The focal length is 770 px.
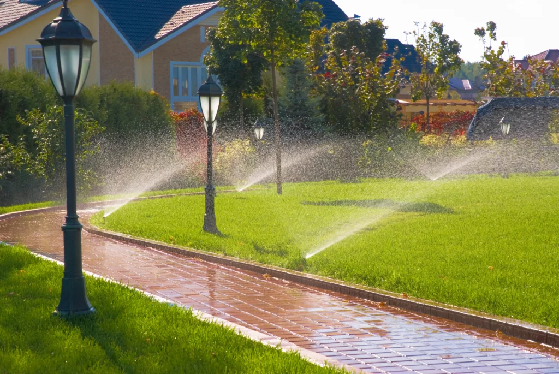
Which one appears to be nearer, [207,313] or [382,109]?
[207,313]

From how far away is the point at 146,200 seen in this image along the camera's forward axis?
20.0m

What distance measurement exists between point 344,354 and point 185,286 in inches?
132

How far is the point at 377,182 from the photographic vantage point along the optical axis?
24.1m

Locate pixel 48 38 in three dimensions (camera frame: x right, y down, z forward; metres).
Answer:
(-2.05, -1.32, 6.87)

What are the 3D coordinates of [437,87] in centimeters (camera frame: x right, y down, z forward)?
(870, -550, 4256)

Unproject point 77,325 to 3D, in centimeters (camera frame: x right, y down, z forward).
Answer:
(-173, 119, 663)

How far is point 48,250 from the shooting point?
471 inches

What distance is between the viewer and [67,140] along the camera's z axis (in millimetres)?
7016

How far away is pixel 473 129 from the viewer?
104ft

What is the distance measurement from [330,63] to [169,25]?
7.67 m

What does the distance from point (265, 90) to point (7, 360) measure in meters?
27.1

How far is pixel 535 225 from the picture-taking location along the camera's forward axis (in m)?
12.4

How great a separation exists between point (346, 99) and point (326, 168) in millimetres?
2636

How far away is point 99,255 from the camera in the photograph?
11.5 meters

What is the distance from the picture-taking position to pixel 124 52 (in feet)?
109

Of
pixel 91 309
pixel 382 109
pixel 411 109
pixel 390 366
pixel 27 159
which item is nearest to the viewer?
pixel 390 366

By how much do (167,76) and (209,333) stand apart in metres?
27.8

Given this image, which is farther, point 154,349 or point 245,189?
point 245,189

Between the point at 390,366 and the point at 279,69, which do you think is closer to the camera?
the point at 390,366

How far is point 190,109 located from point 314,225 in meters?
17.0

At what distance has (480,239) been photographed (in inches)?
443

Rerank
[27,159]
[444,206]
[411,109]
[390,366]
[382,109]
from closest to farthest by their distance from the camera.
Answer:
1. [390,366]
2. [444,206]
3. [27,159]
4. [382,109]
5. [411,109]
